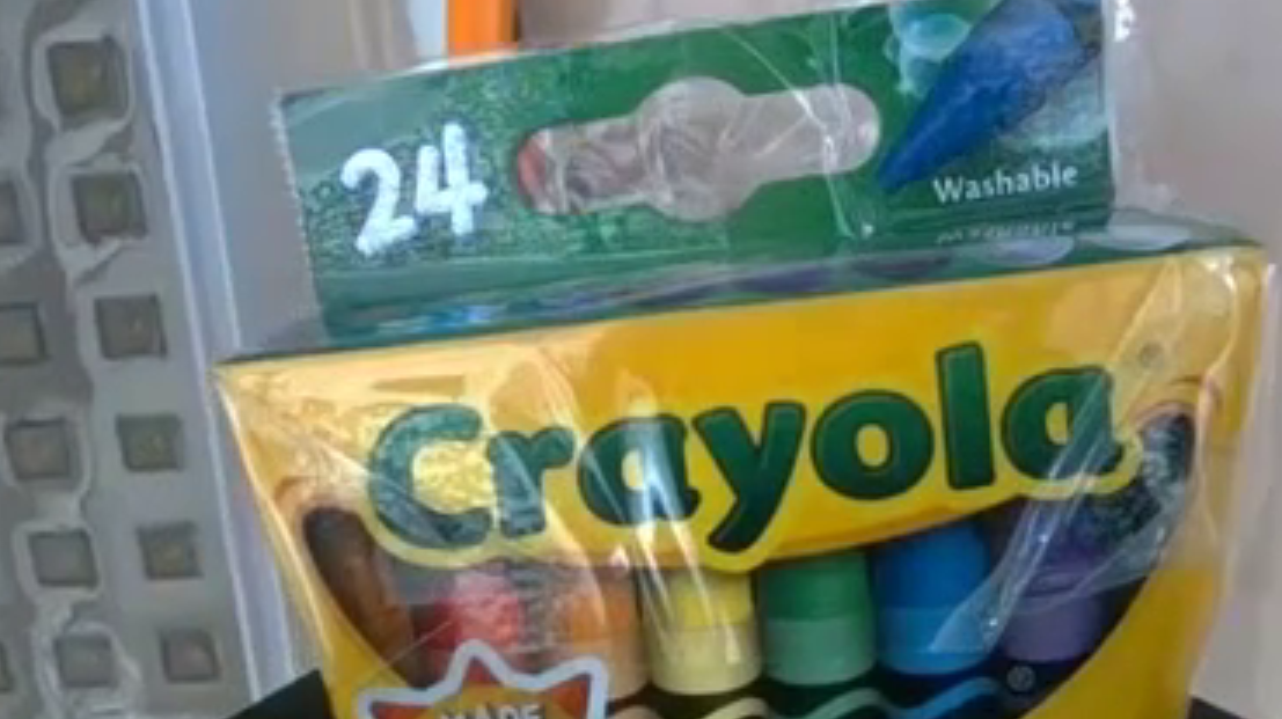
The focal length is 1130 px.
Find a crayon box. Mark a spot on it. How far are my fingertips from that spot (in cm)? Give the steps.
Where the fingertips would meet: at (743, 709), depth ≈ 11.0 cm
Crayon box: at (741, 449), depth ≈ 7.1 cm
Forward = object depth - fingertip depth = 7.1 - 11.0 = -3.9 cm
Right of the fingertips ≈ -0.4 cm
Down from the fingertips ≈ -2.3 cm
Straight-line distance = √(forward² + right² + down²) = √((-3.9)² + (-0.4)² + (-2.3)²) = 4.5 cm
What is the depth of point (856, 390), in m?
0.070
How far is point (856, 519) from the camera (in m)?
0.072
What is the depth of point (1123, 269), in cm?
6.8
